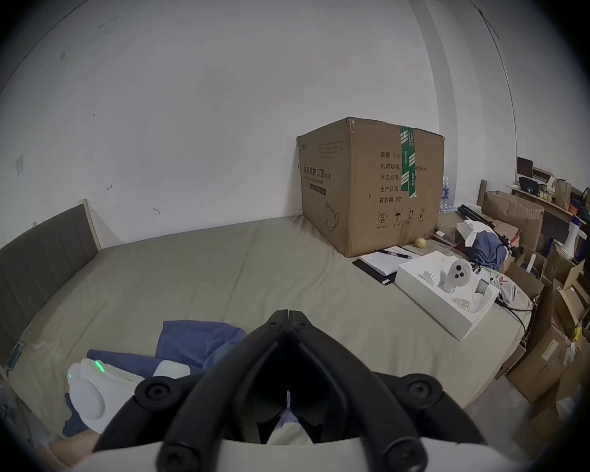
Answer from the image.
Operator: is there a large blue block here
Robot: no
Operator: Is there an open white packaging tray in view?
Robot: yes
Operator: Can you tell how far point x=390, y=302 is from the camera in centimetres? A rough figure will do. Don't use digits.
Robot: forty-five centimetres
